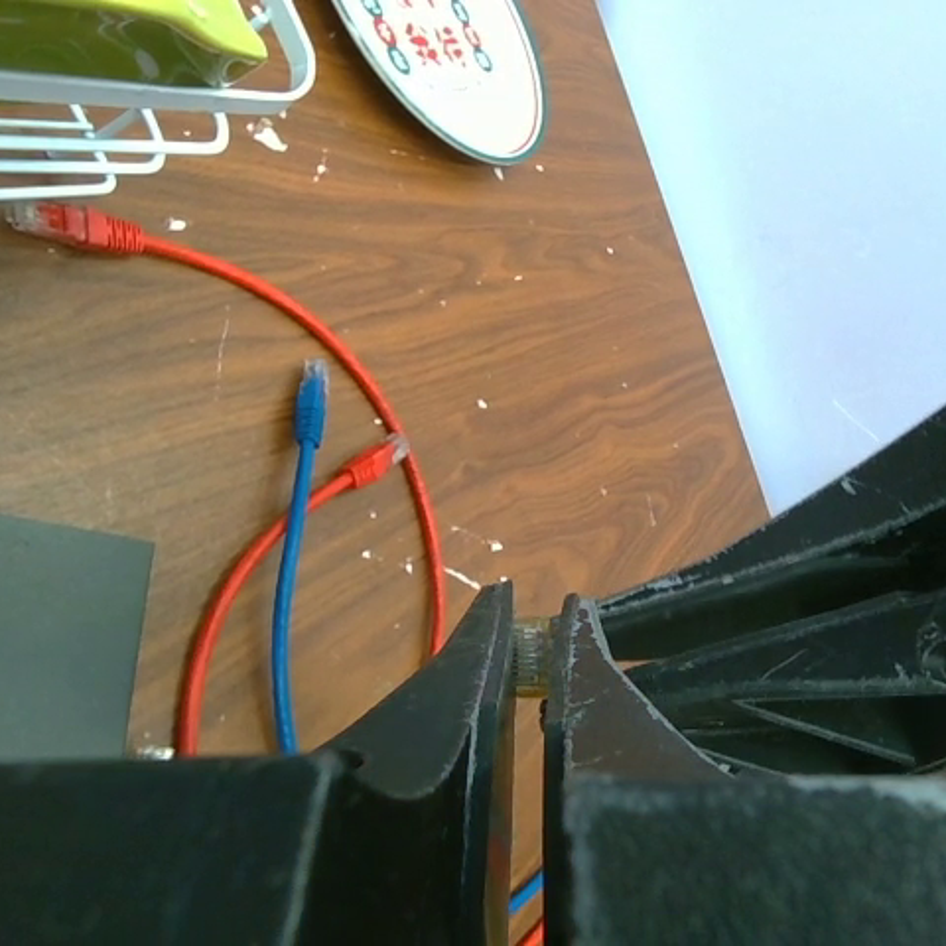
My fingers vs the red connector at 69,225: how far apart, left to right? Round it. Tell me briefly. Approximately 17 cm left.
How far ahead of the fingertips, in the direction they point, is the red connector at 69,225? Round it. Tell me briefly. Roughly 17 cm.
